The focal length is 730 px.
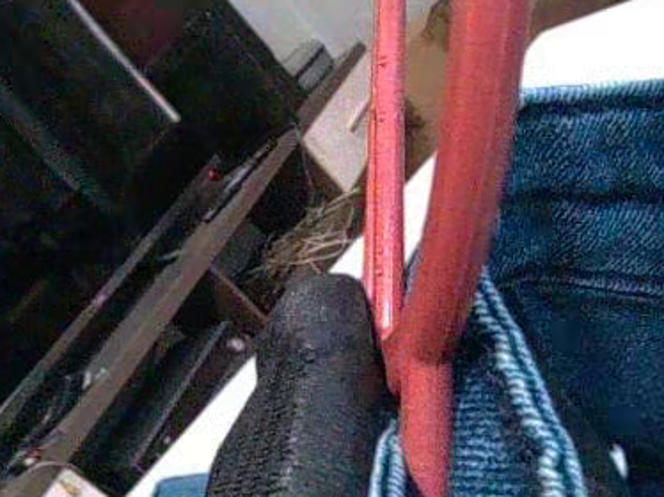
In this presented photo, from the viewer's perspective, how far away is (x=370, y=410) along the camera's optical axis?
0.214 feet

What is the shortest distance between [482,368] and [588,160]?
0.034 metres

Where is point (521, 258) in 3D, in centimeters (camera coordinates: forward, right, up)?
(9.3, 2.4, -0.1)

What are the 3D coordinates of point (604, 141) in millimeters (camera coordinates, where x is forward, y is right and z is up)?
(82, 31, 12)

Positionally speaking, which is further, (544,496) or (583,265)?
(583,265)

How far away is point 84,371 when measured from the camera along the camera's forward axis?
129.9 cm

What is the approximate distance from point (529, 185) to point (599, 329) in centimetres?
2.6

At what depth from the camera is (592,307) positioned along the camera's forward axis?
0.096m

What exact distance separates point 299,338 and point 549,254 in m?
0.038

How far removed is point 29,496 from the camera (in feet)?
3.490

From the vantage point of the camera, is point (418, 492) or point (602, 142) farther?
point (602, 142)

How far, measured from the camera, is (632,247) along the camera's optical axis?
3.50 inches

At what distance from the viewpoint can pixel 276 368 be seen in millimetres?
70

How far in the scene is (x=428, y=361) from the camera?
62mm

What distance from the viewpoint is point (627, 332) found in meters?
0.098

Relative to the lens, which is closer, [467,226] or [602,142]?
[467,226]

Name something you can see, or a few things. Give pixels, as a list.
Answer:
- red rod (476,107)

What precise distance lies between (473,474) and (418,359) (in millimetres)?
10
